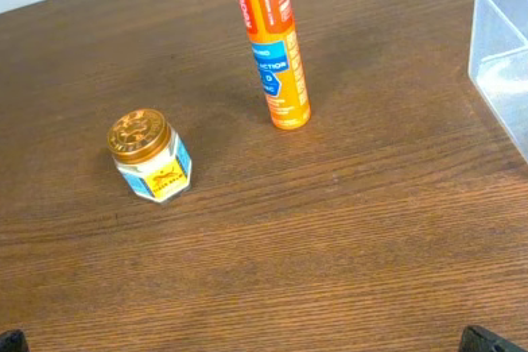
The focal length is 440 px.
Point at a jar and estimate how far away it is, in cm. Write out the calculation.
Pixel: (146, 144)
Edges: (129, 113), (171, 197)
Apparent span = √((171 − 129)² + (197 − 113)²) = 94 px
Real span ≈ 6.0 cm
Depth = focal length × real span / apparent span = 440 × 6.0 / 94 = 28.1 cm
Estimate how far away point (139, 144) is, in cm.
26.2
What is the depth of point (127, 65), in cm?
41.9
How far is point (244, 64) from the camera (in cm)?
36.9
